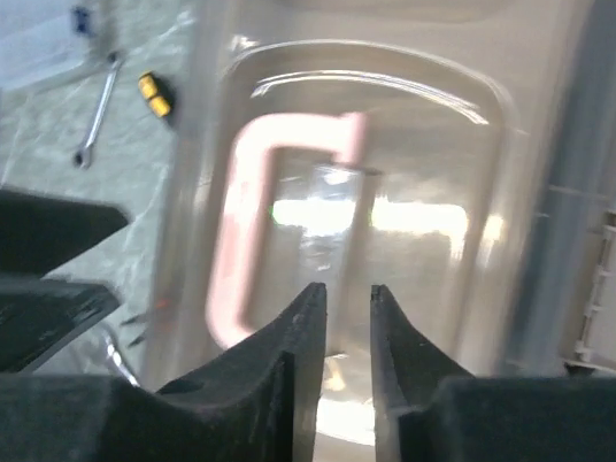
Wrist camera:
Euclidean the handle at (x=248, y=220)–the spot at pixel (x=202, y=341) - 6 cm
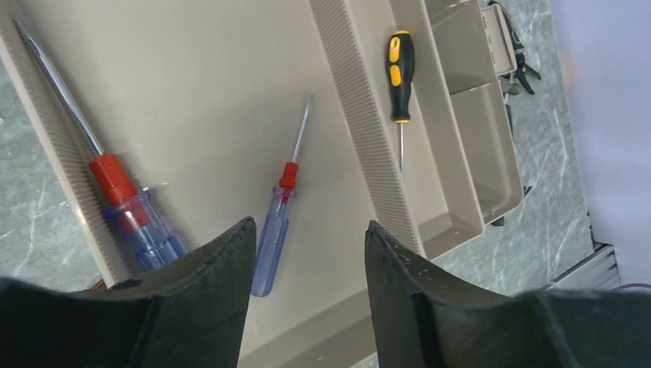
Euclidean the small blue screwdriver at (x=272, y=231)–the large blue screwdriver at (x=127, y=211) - 8 cm
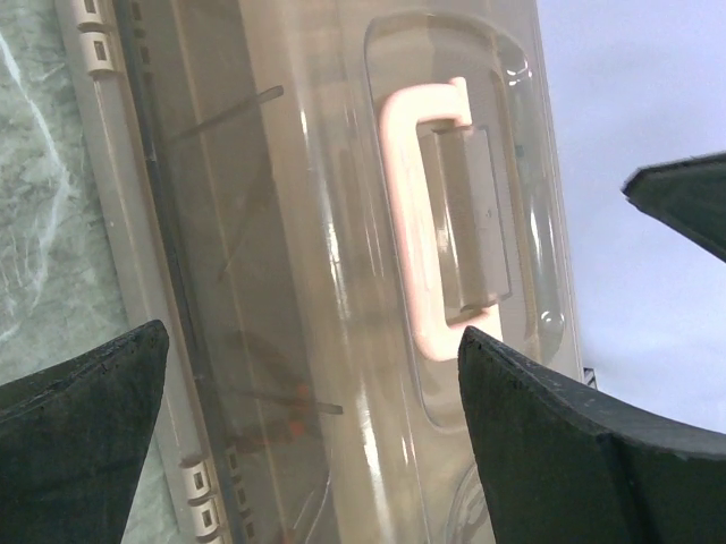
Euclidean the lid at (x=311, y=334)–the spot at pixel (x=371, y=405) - 3 cm
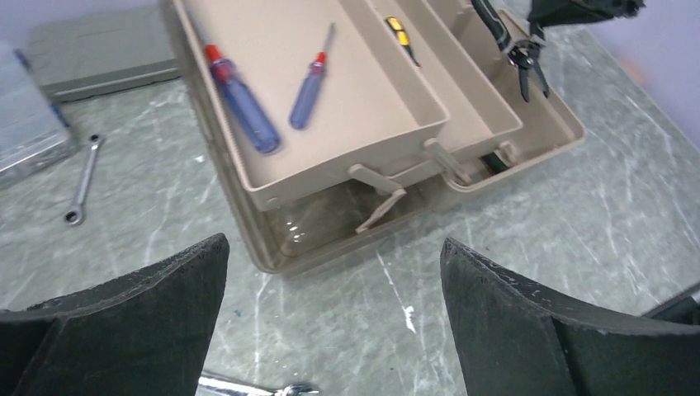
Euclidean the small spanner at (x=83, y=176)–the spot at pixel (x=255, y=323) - 31 cm
